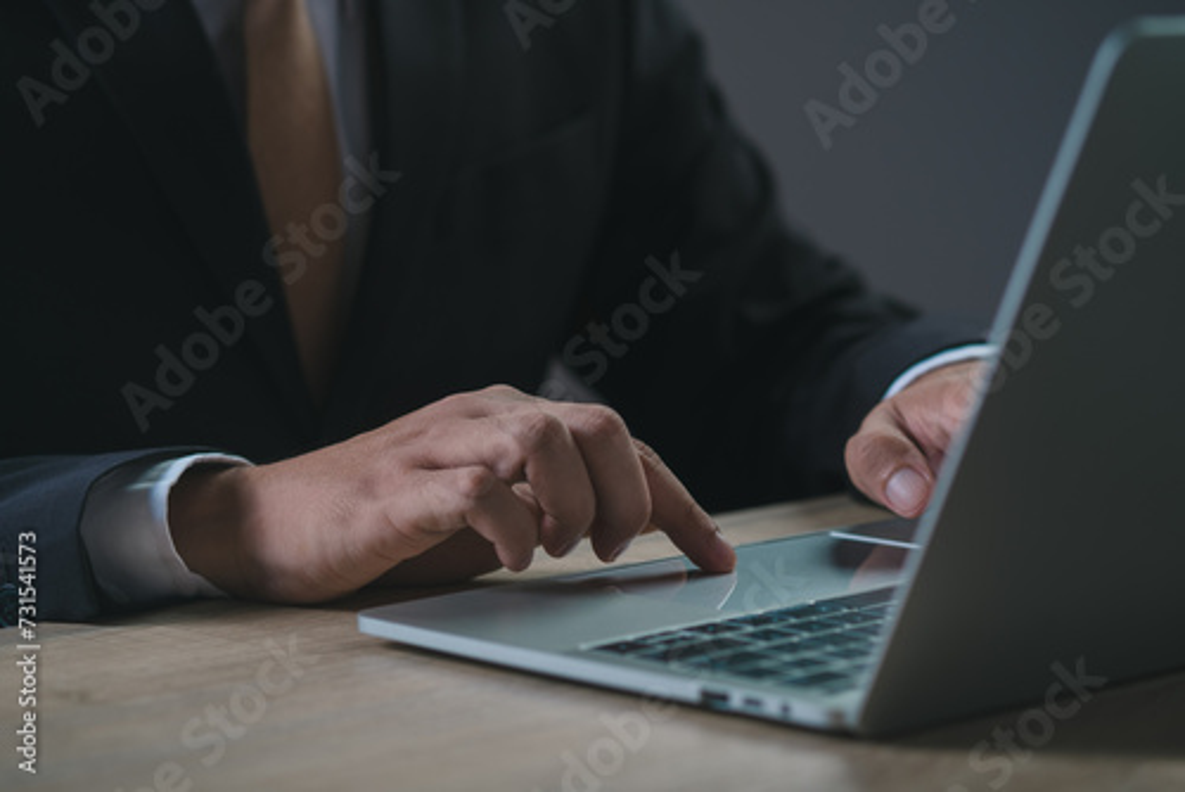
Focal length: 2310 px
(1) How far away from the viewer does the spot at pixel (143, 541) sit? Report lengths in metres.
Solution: That's 1.021 m.
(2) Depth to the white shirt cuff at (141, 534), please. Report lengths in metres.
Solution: Depth: 1.026 m.
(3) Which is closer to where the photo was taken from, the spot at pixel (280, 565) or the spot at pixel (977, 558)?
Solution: Pretty sure it's the spot at pixel (977, 558).
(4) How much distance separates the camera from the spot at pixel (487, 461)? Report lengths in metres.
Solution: Approximately 0.976 m.
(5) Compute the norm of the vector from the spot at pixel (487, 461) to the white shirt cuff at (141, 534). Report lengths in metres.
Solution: About 0.168 m, straight-line.
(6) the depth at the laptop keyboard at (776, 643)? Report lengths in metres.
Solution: It's roughly 0.850 m from the lens.
